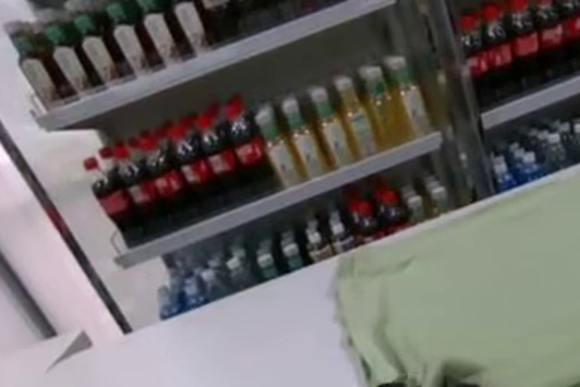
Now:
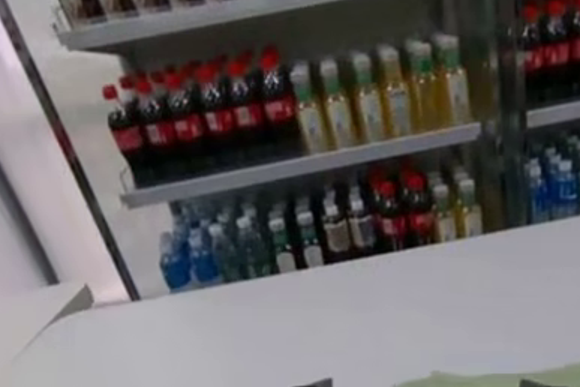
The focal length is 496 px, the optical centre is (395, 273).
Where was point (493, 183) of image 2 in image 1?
[464, 186]
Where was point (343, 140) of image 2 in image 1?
[315, 169]
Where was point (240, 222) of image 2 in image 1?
[230, 264]
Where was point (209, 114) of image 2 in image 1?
[185, 167]
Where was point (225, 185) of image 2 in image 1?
[211, 230]
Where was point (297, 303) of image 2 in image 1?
[266, 307]
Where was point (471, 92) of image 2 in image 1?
[427, 104]
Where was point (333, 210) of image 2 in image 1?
[316, 237]
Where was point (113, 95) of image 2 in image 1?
[93, 165]
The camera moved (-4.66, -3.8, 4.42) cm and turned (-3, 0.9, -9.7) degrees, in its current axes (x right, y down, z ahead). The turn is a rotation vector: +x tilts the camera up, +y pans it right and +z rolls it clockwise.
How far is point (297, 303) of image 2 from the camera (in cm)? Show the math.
In image 1: (266, 307)
Lens distortion: small
With the camera's turn undone = (266, 307) rotated by (3, -0.9, 9.7) degrees = (256, 258)
Disparity in y = 258 - 303 = -45 px
Pixels from centre = 258 - 273 = -15 px
Depth = (focal length · move down - pixels from centre · move ahead) / disparity = (496 · (-3.8) - (-15) · 4.42) / (-45) = (-1884.8 - (-66.3)) / (-45) = -1818.5 / (-45) = 40.4 cm
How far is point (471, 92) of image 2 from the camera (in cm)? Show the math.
In image 1: (427, 104)
Lens distortion: small
With the camera's turn undone = (427, 104) rotated by (3, -0.9, 9.7) degrees = (450, 82)
Disparity in x = 450 - 471 = -21 px
Pixels from centre = 450 - 395 = 55 px
Depth = (focal length · move right - pixels from centre · move ahead) / disparity = (496 · (-4.66) - 55 · 4.42) / (-21) = (-2311.36 - 243.1) / (-21) = -2554.46 / (-21) = 121.6 cm
